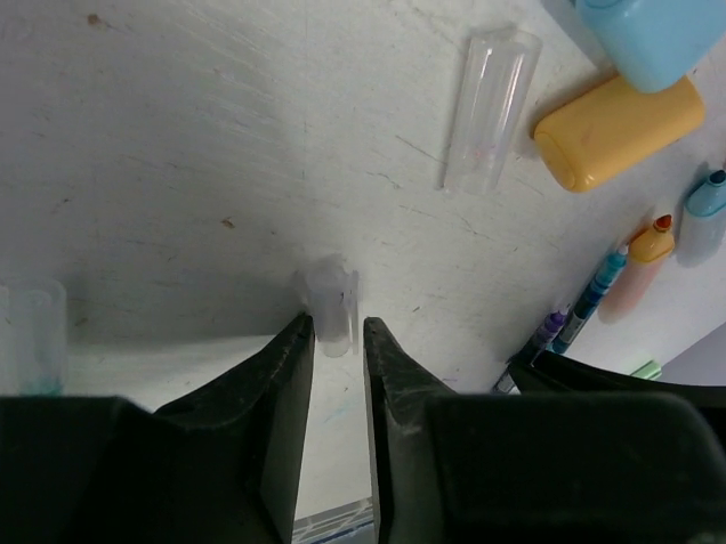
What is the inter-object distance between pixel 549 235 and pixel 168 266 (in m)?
0.146

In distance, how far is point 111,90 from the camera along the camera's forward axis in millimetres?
73

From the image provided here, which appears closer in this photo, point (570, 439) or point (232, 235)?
point (570, 439)

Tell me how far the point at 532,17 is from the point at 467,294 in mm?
112

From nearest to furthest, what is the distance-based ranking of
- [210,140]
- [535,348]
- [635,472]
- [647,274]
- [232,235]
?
[635,472] < [210,140] < [232,235] < [647,274] < [535,348]

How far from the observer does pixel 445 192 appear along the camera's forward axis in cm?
13.2

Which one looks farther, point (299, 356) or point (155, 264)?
point (299, 356)

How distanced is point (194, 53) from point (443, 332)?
0.161 m

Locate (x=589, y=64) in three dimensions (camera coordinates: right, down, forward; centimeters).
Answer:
(6.0, -5.5, 12.0)

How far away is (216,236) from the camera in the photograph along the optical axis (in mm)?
105

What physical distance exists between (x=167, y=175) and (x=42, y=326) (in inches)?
1.94

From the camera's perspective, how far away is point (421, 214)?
0.443ft

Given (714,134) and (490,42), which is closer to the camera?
(490,42)

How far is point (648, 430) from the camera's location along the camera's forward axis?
33 millimetres

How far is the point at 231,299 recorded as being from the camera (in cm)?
12.4

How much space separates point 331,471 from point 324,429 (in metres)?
0.079

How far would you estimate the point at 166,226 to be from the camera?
3.81 inches

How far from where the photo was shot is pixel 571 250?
0.205 metres

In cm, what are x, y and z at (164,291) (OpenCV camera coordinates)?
(-4.9, 0.5, 11.0)

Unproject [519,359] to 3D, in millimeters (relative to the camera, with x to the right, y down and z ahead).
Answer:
(100, 56, 286)

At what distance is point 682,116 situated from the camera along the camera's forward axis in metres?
0.120

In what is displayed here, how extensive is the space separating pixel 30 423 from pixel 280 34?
7.1cm

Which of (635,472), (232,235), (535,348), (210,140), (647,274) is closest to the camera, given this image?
(635,472)
